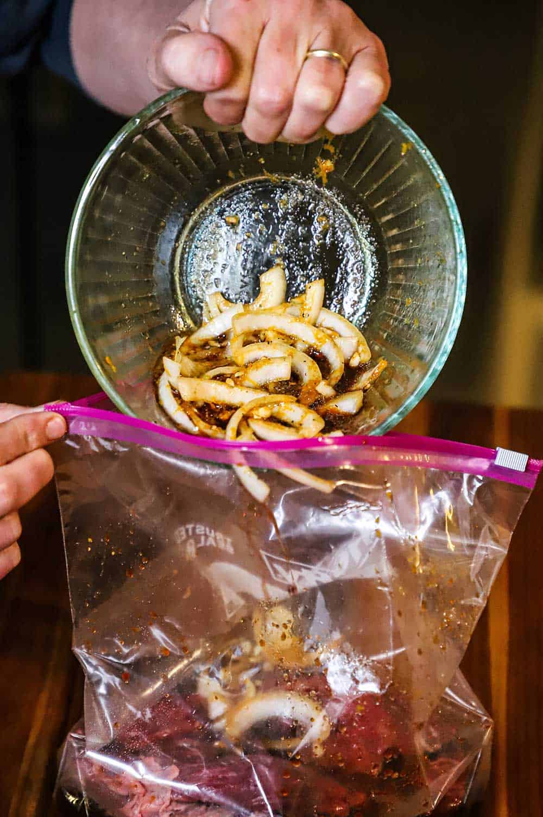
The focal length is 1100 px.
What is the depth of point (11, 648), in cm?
65.3
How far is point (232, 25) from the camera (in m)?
0.529
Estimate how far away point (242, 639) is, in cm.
58.2
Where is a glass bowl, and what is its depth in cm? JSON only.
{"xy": [275, 217], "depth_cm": 64.4}
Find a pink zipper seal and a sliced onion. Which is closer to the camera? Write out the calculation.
Pink zipper seal: pixel (298, 451), depth ≈ 54.5 cm
Sliced onion: pixel (294, 332), depth ≈ 61.5 cm
Comparison: 54.5 < 61.5
Closer to the camera: pink zipper seal
